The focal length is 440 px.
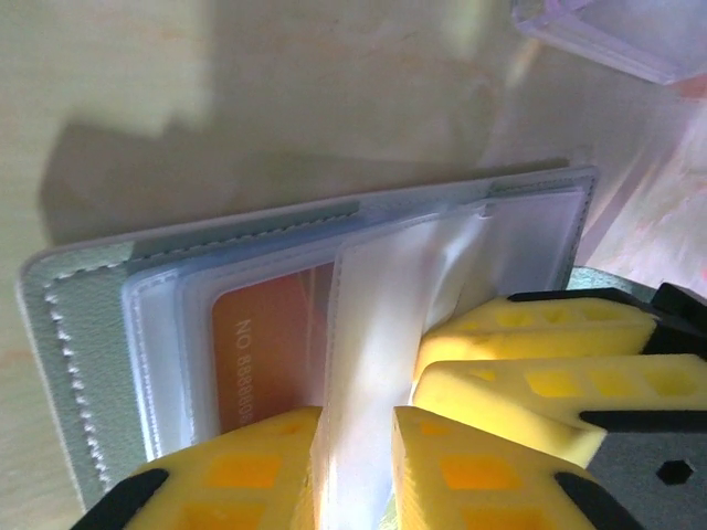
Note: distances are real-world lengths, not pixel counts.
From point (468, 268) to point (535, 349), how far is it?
2.8cm

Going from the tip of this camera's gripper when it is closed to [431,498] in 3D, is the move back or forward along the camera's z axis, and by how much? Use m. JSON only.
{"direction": "back", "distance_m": 0.036}

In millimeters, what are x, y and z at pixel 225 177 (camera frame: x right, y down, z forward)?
(-21, -15, 73)

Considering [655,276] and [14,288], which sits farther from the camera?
[655,276]

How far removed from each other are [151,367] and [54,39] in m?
0.050

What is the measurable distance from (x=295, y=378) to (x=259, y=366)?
0.011 meters

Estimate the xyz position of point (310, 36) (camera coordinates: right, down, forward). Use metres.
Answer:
(-0.007, -0.038, 0.072)

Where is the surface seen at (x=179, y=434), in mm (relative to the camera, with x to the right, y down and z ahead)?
(-33, 32, 81)

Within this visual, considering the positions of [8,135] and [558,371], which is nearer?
[8,135]

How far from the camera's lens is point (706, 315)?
12.2 cm

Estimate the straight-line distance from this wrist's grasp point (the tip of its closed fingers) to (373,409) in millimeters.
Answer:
22

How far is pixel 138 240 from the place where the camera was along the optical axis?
0.220 feet

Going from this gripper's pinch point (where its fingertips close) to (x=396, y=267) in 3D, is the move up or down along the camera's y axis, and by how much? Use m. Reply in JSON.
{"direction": "up", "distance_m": 0.029}

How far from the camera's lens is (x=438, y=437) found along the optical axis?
75mm

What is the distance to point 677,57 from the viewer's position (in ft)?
0.521

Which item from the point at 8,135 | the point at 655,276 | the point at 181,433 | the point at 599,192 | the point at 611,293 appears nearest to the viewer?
the point at 8,135

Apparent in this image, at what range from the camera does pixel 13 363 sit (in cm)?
6.4

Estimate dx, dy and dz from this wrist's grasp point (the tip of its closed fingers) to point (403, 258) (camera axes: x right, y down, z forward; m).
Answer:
(0.010, -0.031, 0.003)

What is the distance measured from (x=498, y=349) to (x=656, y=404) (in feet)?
0.126

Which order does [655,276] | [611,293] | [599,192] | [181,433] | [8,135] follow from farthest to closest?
1. [655,276]
2. [599,192]
3. [611,293]
4. [181,433]
5. [8,135]

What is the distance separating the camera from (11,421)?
0.067 meters

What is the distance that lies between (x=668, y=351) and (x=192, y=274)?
0.121 metres

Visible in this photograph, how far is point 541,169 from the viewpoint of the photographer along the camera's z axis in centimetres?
13.4

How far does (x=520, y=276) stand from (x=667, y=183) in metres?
0.130

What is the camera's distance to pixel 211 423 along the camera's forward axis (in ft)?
0.258

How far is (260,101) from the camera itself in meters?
0.071

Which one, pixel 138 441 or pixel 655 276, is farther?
pixel 655 276
